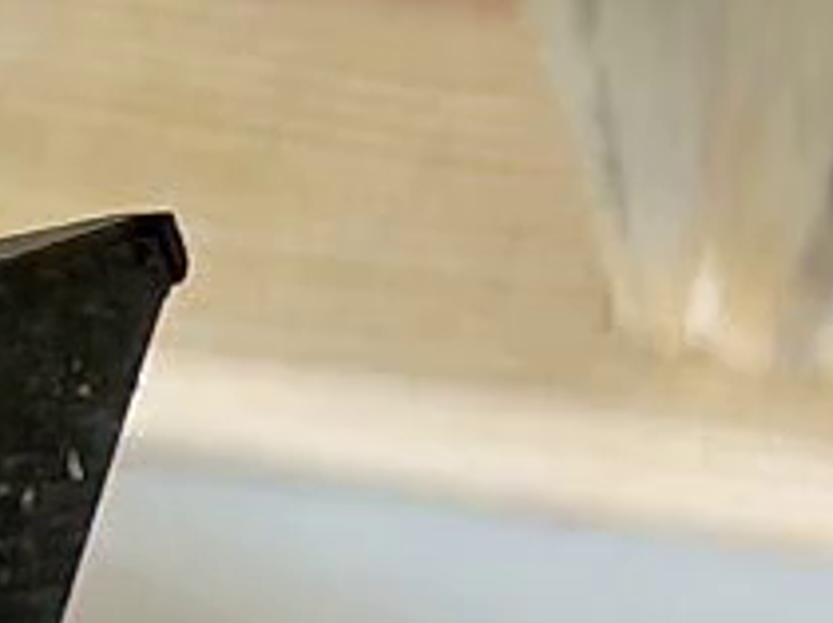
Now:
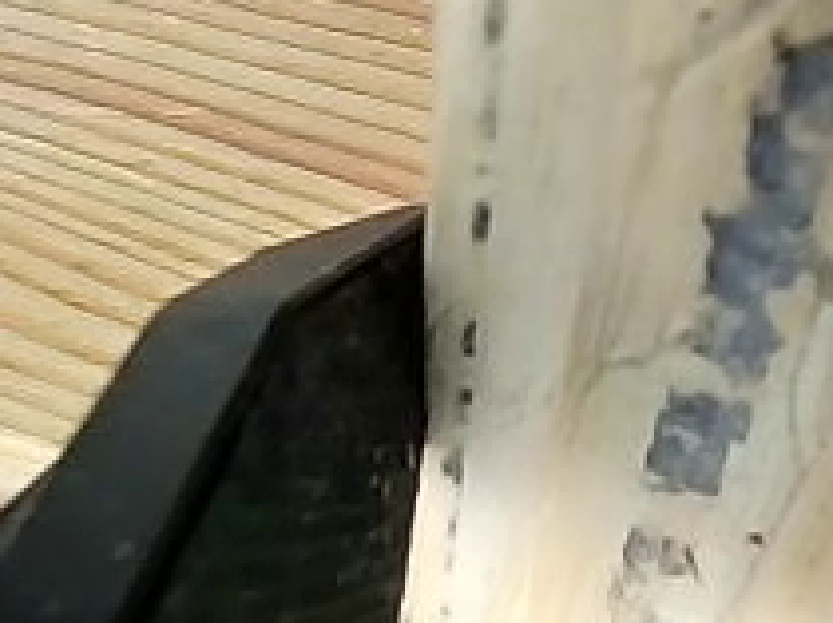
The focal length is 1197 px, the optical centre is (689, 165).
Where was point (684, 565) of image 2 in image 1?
moved
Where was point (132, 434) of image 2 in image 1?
on the gripper
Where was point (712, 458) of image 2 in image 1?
moved
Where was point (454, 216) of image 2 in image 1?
moved
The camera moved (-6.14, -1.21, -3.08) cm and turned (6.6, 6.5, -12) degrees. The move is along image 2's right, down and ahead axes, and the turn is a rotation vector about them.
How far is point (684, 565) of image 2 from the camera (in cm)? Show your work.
Match in image 1: it moved, so can't triangulate
Depth ≈ 9.1 cm
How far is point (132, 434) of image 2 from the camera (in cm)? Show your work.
Match in image 1: it moves with the camera, so can't triangulate
Depth ≈ 6.4 cm
